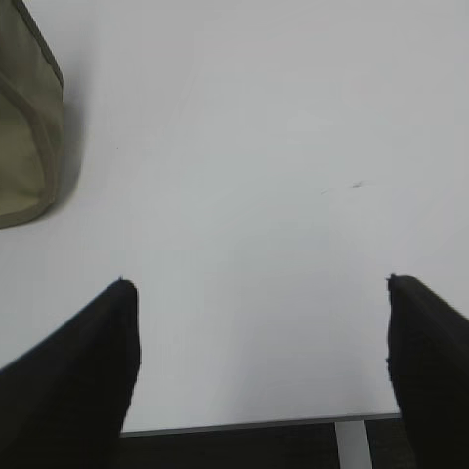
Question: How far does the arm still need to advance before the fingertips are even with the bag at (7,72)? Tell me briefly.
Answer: Still 26.6 centimeters.

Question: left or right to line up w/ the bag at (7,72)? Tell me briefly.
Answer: Left, no doubt.

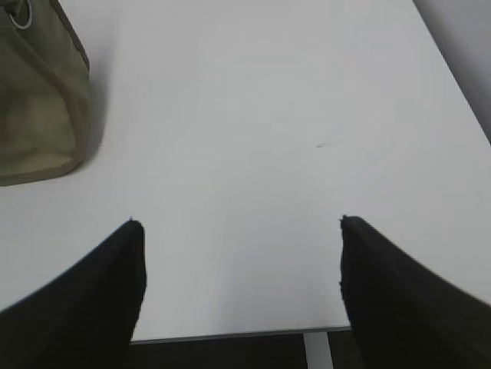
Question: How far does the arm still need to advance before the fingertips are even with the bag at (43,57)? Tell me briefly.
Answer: Still 25.9 centimeters.

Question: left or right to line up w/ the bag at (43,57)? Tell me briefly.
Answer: Left, no doubt.

